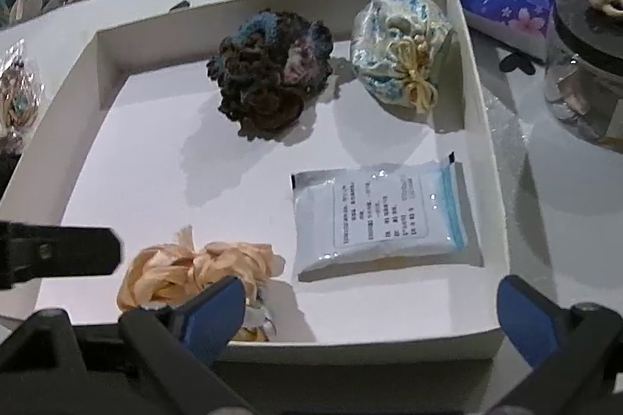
Is it wrong to say the black-lidded jar at (620, 59) isn't to the left of the white printed sachet at (381, 217)? -> no
Relative to the black-lidded jar at (620, 59), is the camera's pointing error a leftward one? -> yes
If we keep only the pixel columns to the left of the dark crochet scrunchie at (272, 78)'s center, is the white printed sachet at (381, 217)'s center kept? -> no
For the white tray at (478, 119) to come early in a sideways sweep across the picture, which side should the sweep start on, right or left? -> right
Does the part of the white tray at (478, 119) fall inside the left half of the frame? -> no
